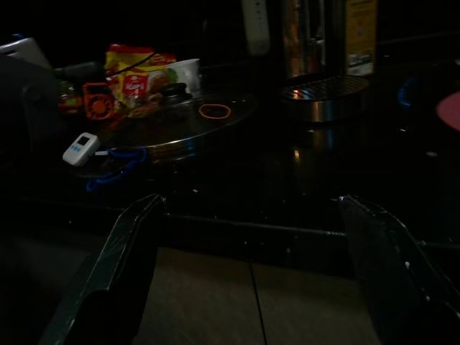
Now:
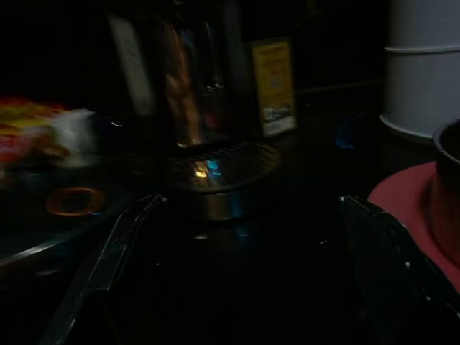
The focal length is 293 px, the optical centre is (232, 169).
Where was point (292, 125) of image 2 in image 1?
[371, 71]
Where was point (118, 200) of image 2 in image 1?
[243, 113]
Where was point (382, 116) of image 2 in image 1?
[456, 60]
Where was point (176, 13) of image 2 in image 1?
out of view
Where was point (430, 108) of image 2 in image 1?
out of view
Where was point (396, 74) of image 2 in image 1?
out of view
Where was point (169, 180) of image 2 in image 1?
[286, 97]
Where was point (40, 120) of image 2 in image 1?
[160, 64]
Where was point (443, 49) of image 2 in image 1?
out of view
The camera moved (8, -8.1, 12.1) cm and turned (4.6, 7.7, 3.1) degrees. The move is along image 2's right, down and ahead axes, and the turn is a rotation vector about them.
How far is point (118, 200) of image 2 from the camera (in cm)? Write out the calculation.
In image 1: (243, 113)
Lens distortion: small
Without the rotation = (243, 113) rotated by (-4.6, -7.7, -3.1) degrees = (201, 137)
Parallax in x = 201 - 118 = 83 px
Pixels from centre = 201 - 232 = -31 px
Depth = (focal length · move right - pixels from centre · move ahead) / parallax = (293 · 8 - (-31) · 12.1) / 83 = (2344 - (-375.1)) / 83 = 2719.1 / 83 = 32.8 cm
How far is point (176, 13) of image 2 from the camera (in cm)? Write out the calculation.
In image 1: out of view, so can't triangulate
Depth ≈ 28.1 cm
